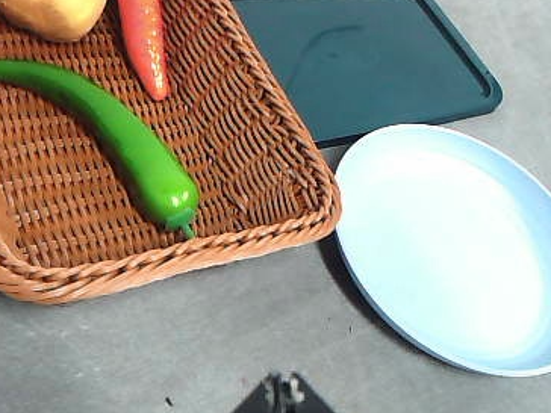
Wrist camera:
Prompt: Give the sideways direction in the photo in which the plate at (459, 248) must be moved to align with the gripper.
Response: left

Prompt: The brown wicker basket at (52, 230) must be brought in line with the gripper. Does it move left or right in the image?
Response: right

Prompt: To line up with the pepper at (162, 189), should the gripper slide right or left?
Response: left

